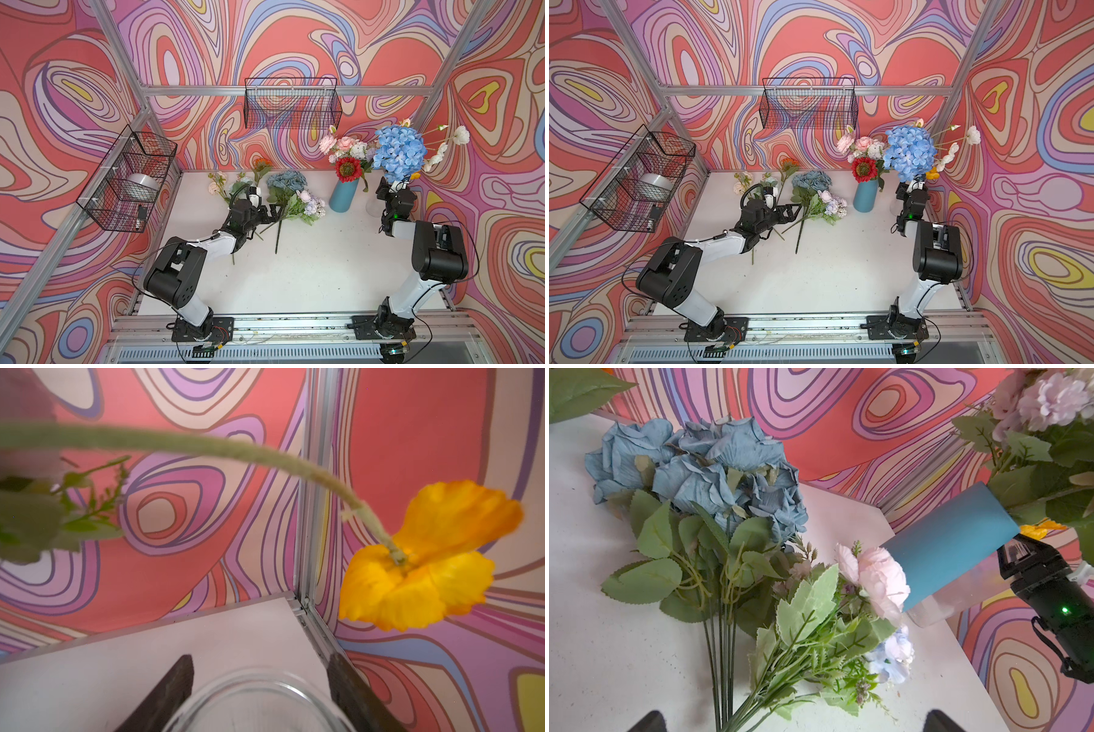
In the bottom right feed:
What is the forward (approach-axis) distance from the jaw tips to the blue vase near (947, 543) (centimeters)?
It's 23 centimeters.
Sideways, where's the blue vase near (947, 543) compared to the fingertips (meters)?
0.18 meters to the right, more or less.
